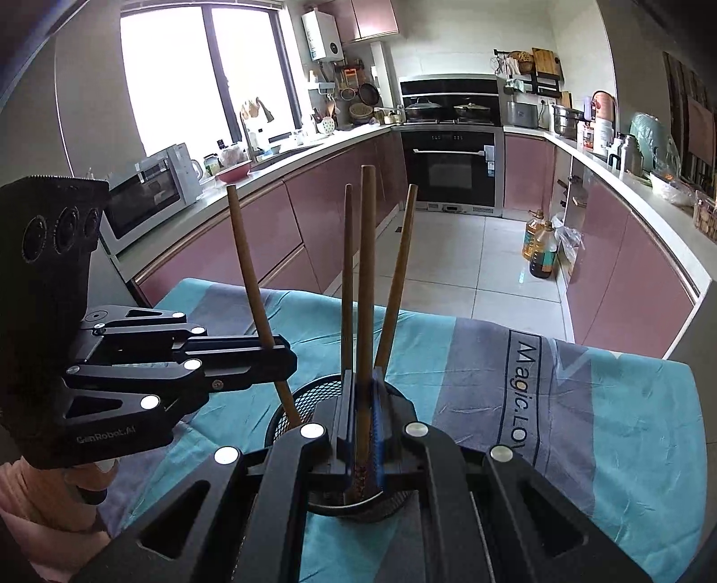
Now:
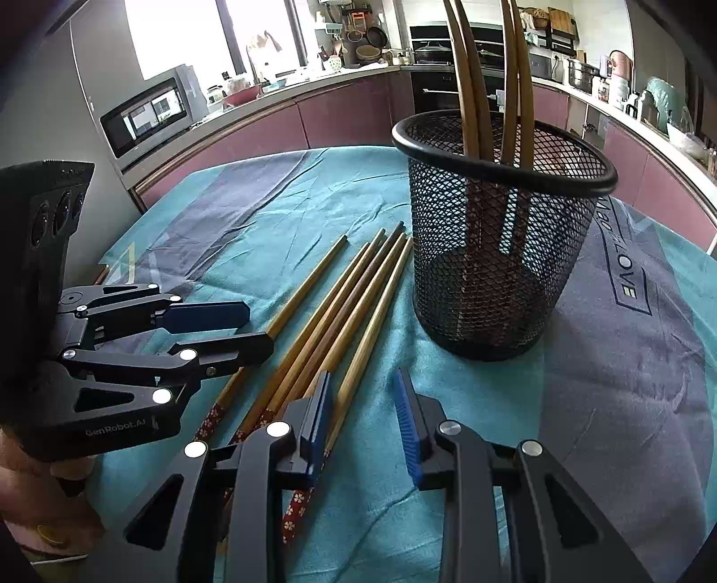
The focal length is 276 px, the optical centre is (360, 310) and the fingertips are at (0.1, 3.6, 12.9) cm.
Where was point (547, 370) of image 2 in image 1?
[399, 531]
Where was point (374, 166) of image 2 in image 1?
[321, 322]
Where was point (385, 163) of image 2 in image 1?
[330, 319]
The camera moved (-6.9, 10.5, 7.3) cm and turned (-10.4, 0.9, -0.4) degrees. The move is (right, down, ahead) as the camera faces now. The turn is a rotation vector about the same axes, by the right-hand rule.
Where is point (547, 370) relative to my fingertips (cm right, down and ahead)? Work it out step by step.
Same point in image 1: (399, 531)
Lens distortion: too large to triangulate
Depth by eye ≈ 11.2 cm
Right of the camera ≈ 9.3 cm
Down from the camera ≈ 3.0 cm
From the fingertips = (right, down, depth) - fingertips = (9.3, 3.0, 11.2) - (0.1, 3.6, 12.9) = (9.2, -0.6, -1.7) cm
Is that point where the fingertips would close? no
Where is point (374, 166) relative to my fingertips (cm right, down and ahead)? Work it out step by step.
Same point in image 1: (321, 322)
Lens distortion: too large to triangulate
Depth by eye ≈ 26.2 cm
Right of the camera ≈ 1.5 cm
Down from the camera ≈ -15.2 cm
From the fingertips = (right, down, depth) - fingertips = (1.5, -15.2, 26.2) - (0.1, 3.6, 12.9) = (1.4, -18.8, 13.3) cm
Is that point where the fingertips would close? no
